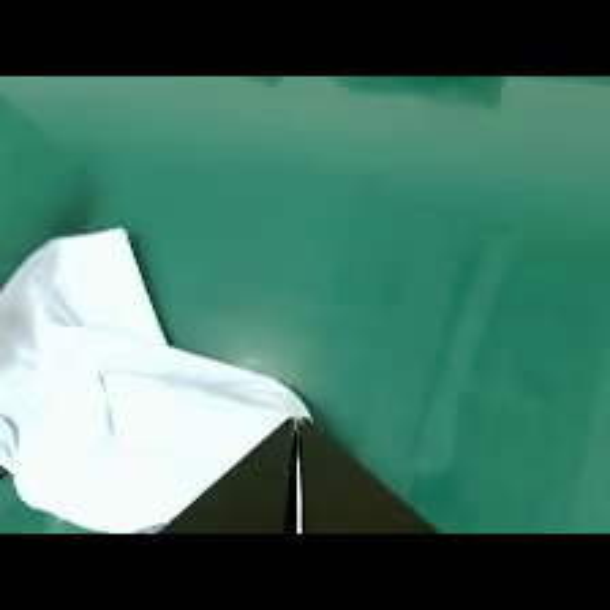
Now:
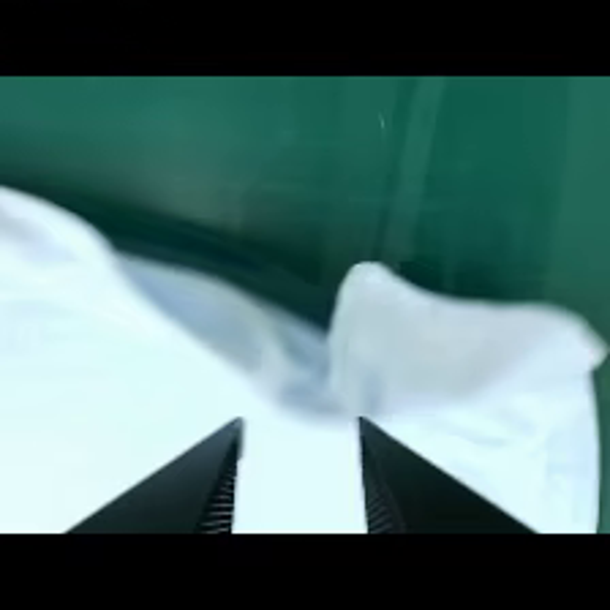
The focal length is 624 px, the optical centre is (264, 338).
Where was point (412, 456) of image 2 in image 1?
on the gripper
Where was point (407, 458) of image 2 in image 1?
on the gripper
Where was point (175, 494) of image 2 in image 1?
on the gripper
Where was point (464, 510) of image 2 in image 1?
on the gripper
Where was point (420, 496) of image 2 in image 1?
on the gripper
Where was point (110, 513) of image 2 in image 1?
on the gripper
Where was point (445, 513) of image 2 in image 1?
on the gripper
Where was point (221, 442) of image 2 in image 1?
on the gripper
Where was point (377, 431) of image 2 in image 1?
on the gripper
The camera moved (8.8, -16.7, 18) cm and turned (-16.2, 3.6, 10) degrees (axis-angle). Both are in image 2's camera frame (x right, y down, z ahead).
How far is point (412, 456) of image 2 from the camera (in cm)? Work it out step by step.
Same point in image 1: it moves with the camera, so can't triangulate
Estimated depth: about 14.1 cm
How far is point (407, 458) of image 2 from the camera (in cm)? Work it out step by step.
Same point in image 1: it moves with the camera, so can't triangulate
Estimated depth: about 13.9 cm
